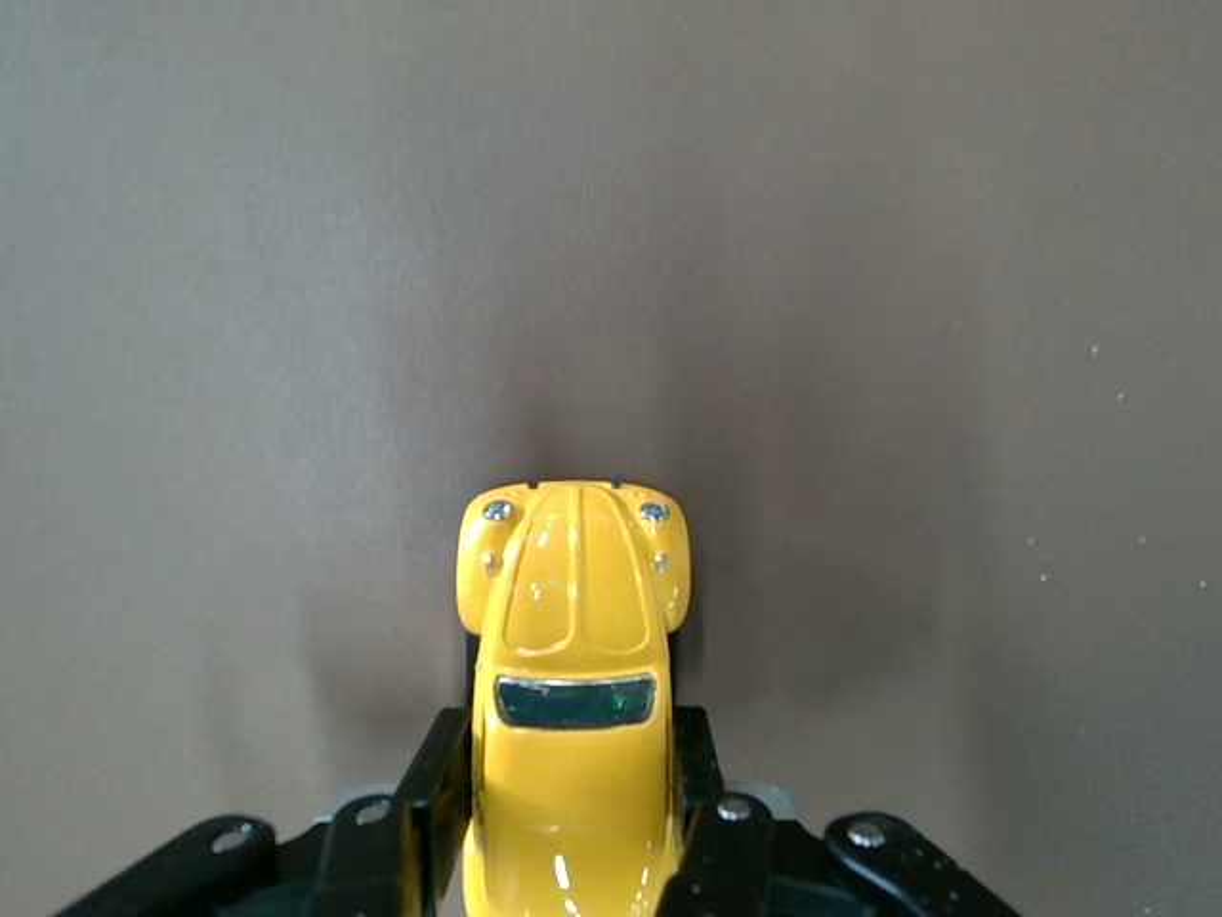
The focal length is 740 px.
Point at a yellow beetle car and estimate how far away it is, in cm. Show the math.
Pixel: (575, 568)
Opposite edges: (472, 699), (671, 699)
Apparent size = 671 − 472 = 199 px
True size ≈ 3.6 cm
Distance from the camera = focal length × true size ÷ apparent size = 740 × 3.6 ÷ 199 = 13.4 cm
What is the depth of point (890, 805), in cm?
17.9
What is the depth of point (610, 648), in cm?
13.6
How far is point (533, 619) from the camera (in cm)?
13.7
